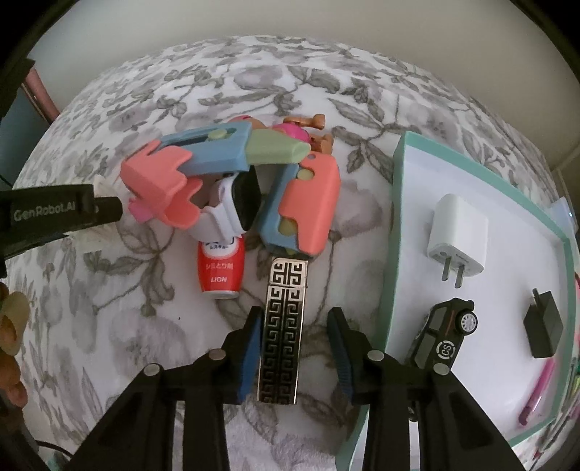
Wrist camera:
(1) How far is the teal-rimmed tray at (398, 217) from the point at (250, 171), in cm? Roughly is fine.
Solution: Around 9 centimeters
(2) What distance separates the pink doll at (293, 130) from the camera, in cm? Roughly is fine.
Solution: Around 13 centimeters
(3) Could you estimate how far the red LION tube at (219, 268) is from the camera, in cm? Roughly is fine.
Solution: Around 11 centimeters
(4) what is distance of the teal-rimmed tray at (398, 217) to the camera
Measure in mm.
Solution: Around 115 millimeters
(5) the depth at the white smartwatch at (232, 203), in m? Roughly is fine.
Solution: Around 0.10 meters
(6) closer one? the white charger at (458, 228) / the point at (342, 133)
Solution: The white charger at (458, 228)
